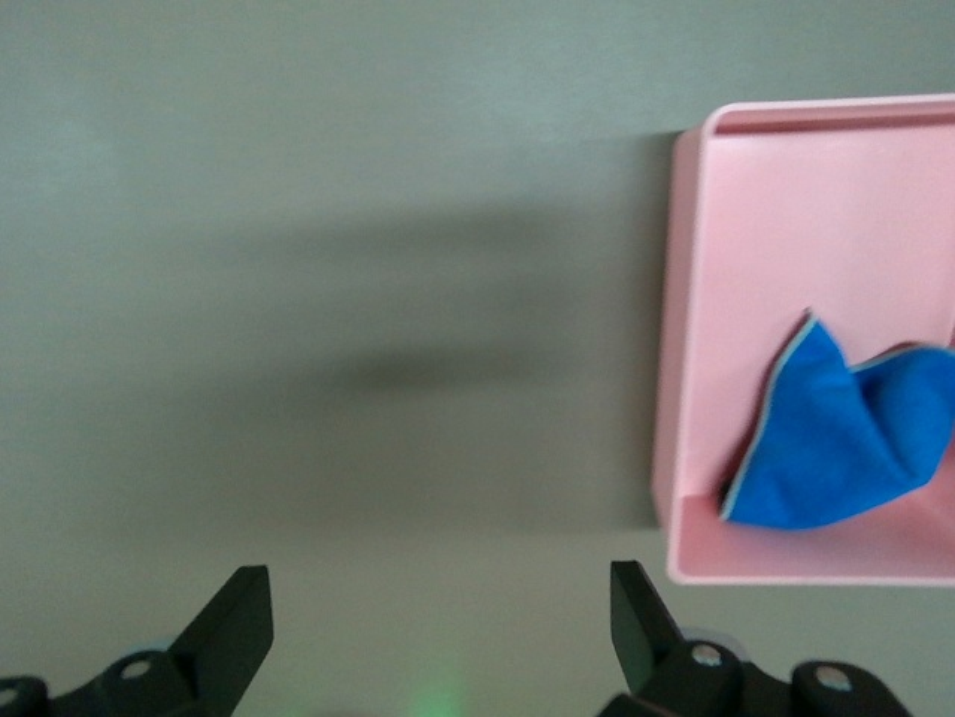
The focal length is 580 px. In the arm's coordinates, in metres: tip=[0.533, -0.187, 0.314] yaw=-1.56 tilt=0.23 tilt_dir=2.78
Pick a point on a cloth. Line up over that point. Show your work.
Cloth: pixel (836, 433)
Going straight down, the gripper lands at: (496, 308)
Offset right in the image ≈ 0.247 m
Offset up in the image ≈ -0.076 m
Image right, in the arm's axes = (cos(yaw), sin(yaw)) = (cos(-1.56), sin(-1.56)) = (0.011, -1.000)
Image up, in the arm's axes = (-sin(yaw), cos(yaw)) = (1.000, 0.011)
Move = offset right × image right + offset up × image up = 0.247 × (0.011, -1.000) + (-0.076) × (1.000, 0.011) = (-0.073, -0.248) m
Target = tip + move = (0.533, -0.187) + (-0.073, -0.248) = (0.460, -0.435) m
Length of the move = √((-0.073)² + (-0.248)²) = 0.259 m
Lined up before the move (within 0.02 m)? 0.259 ≥ 0.02, so no
